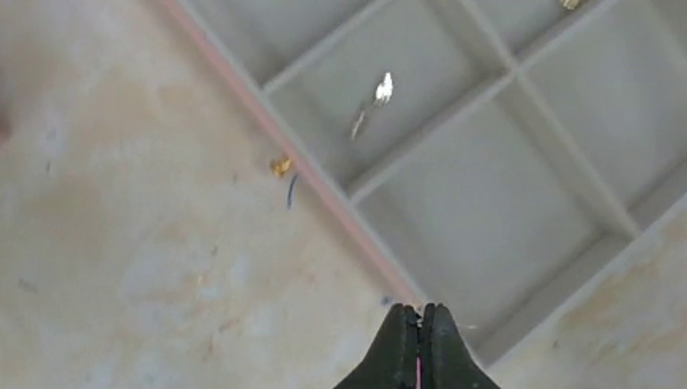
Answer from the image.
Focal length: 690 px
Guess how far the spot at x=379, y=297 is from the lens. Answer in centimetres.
27.5
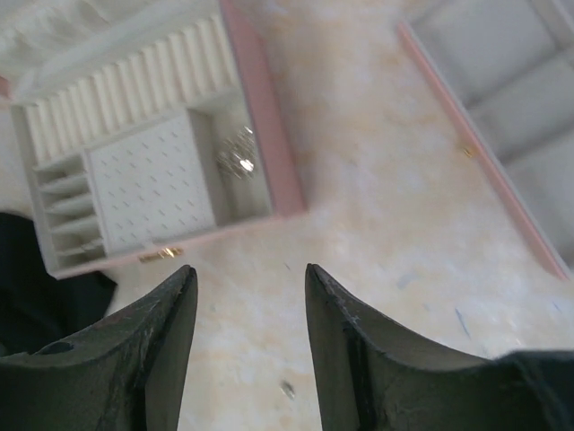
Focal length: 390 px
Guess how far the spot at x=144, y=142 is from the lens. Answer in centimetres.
31.1
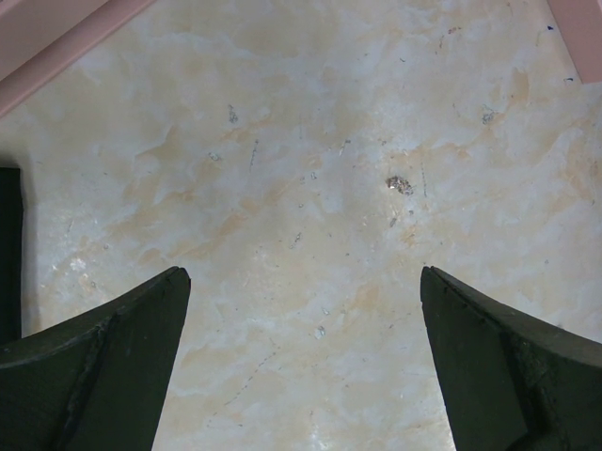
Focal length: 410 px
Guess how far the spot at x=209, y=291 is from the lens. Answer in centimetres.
24.7
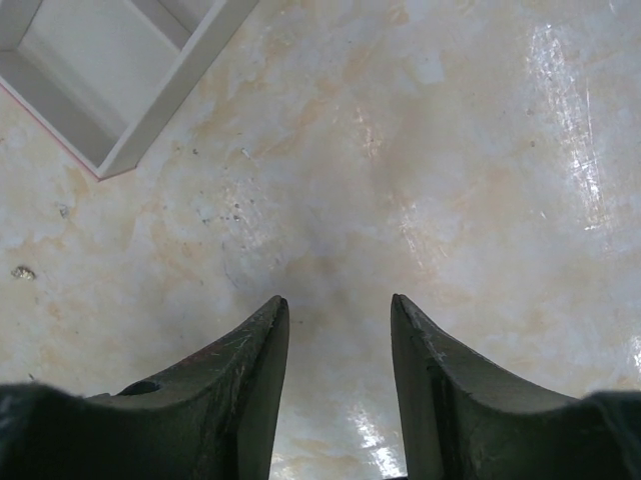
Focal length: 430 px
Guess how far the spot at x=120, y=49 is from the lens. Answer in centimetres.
23.6
